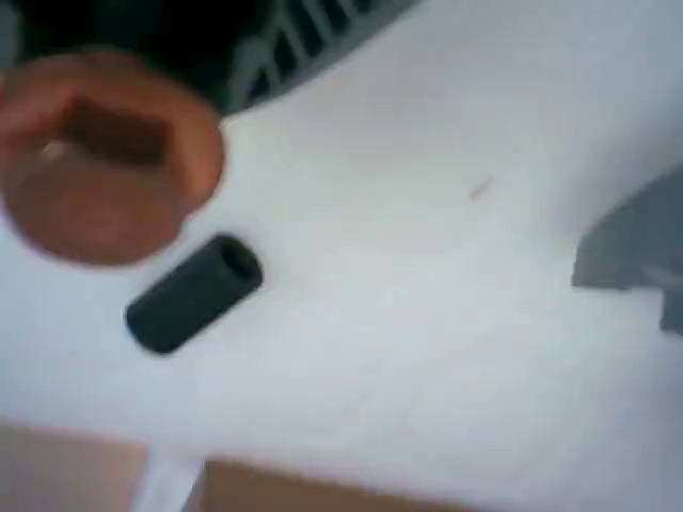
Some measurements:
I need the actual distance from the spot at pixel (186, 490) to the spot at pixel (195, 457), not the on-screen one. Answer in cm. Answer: Between the spot at pixel (186, 490) and the spot at pixel (195, 457), the distance is 1.4 cm.
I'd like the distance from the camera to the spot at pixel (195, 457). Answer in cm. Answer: From the lens, the spot at pixel (195, 457) is about 22.7 cm away.
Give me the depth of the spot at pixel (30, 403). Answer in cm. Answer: From where the picture was taken, the spot at pixel (30, 403) is about 24.9 cm away.
